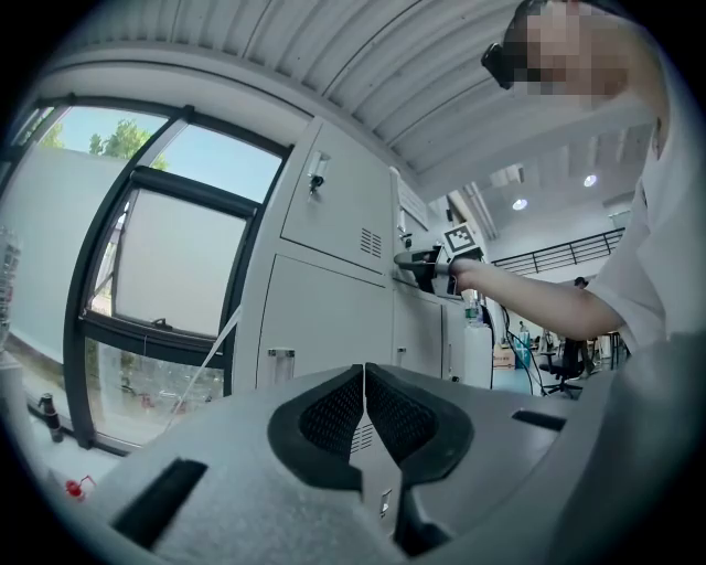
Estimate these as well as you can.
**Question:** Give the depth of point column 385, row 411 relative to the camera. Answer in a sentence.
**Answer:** The depth is 8.1 centimeters.

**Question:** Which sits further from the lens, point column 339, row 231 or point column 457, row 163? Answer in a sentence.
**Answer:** Point column 457, row 163 is the farther one.

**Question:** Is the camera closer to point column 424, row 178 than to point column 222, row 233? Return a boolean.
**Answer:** False

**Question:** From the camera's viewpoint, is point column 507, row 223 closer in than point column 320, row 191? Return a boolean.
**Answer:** False

